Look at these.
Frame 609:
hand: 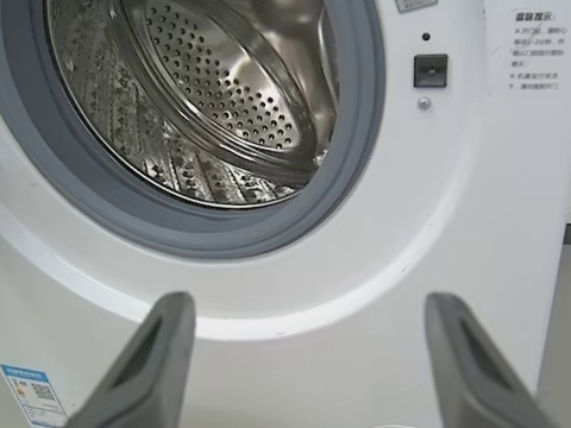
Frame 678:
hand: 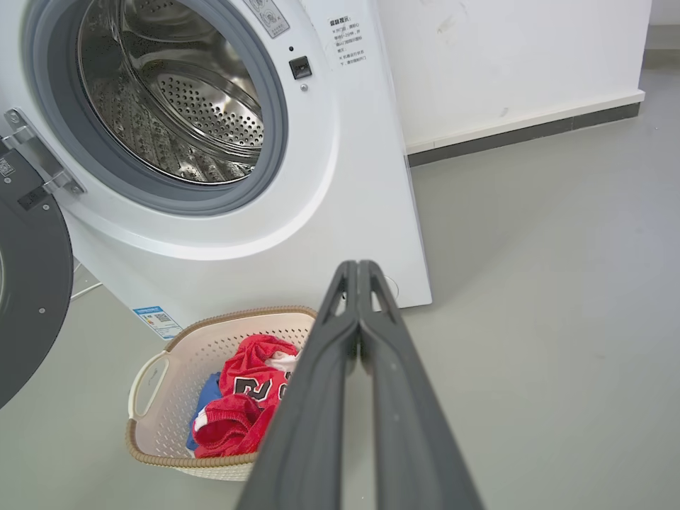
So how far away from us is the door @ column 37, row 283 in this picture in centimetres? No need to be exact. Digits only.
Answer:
51
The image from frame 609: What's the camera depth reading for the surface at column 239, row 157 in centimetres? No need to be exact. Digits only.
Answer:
90
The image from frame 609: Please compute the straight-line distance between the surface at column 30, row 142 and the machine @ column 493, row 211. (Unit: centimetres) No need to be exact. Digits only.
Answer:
41
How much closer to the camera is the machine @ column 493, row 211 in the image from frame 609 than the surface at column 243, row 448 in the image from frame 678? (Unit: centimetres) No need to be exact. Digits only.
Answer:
7
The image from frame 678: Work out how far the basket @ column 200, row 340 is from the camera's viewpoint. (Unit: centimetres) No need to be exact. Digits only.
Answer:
65
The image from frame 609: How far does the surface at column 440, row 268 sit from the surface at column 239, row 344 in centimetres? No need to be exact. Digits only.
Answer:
22
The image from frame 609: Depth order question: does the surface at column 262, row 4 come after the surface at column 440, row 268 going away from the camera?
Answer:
Yep.
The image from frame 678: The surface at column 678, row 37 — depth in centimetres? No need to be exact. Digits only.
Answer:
113
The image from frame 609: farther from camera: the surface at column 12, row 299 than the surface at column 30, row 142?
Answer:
Yep.
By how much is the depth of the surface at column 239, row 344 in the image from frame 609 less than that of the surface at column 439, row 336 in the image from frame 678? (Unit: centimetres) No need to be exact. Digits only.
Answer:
9
